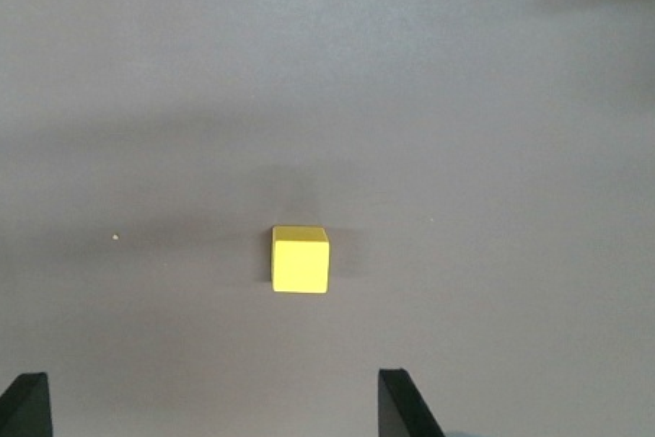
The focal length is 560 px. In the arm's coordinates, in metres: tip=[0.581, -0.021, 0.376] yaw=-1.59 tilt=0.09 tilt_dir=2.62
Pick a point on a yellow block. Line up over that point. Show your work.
Yellow block: at (299, 261)
Going straight down, the gripper lands at: (253, 163)
Gap right in the image ≈ 0.043 m
Gap up in the image ≈ -0.084 m
Image right, in the arm's axes = (cos(yaw), sin(yaw)) = (cos(-1.59), sin(-1.59)) = (-0.019, -1.000)
Image up, in the arm's axes = (-sin(yaw), cos(yaw)) = (1.000, -0.019)
Move = gap right · image right + gap up · image up = 0.043 · (-0.019, -1.000) + (-0.084) · (1.000, -0.019) = (-0.085, -0.041) m
Goal = tip + move = (0.581, -0.021) + (-0.085, -0.041) = (0.496, -0.062) m
Distance to move = √((-0.085)² + (-0.041)²) = 0.094 m
Lined up already (within 0.02 m)? 0.094 ≥ 0.02, so no
